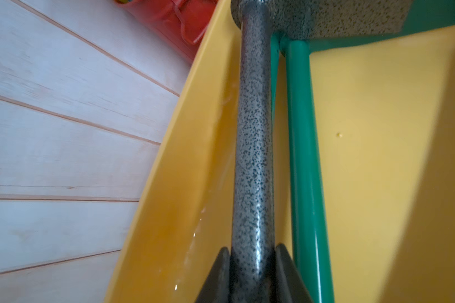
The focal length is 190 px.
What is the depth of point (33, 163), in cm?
15.8
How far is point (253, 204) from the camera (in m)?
0.090
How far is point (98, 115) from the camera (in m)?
0.186
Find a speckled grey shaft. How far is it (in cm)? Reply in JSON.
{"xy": [252, 269], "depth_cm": 7.7}
